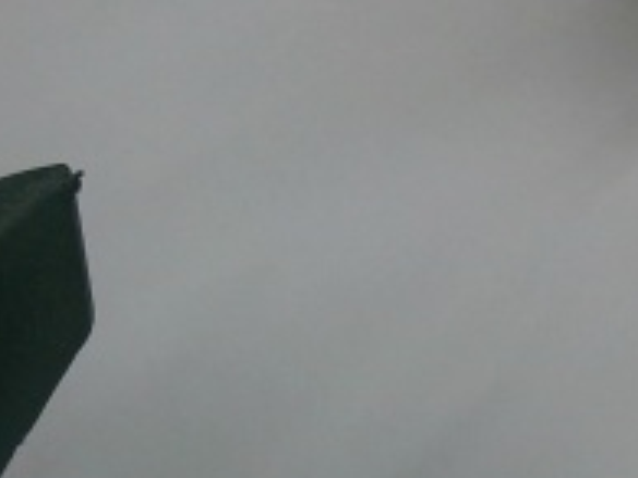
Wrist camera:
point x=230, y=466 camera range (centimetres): 19.6
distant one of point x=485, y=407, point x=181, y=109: point x=181, y=109
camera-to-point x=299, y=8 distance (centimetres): 34.2
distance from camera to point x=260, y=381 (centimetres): 21.3
